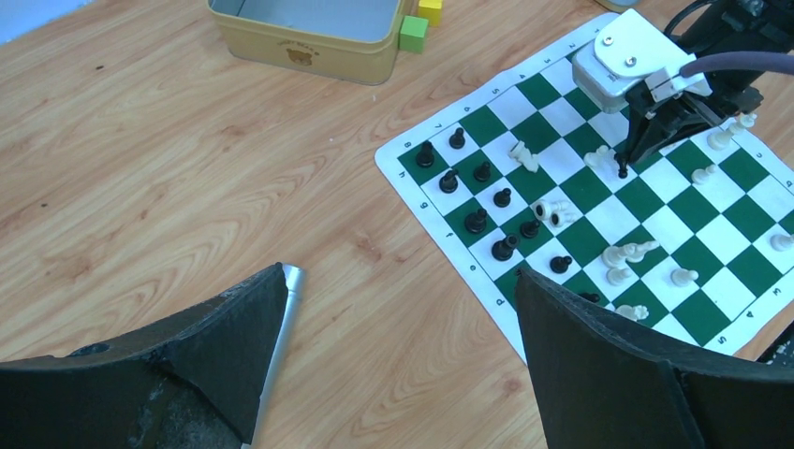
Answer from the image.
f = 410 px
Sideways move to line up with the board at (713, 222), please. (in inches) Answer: 11.6 to the right
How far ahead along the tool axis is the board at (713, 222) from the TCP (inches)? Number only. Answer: 6.5
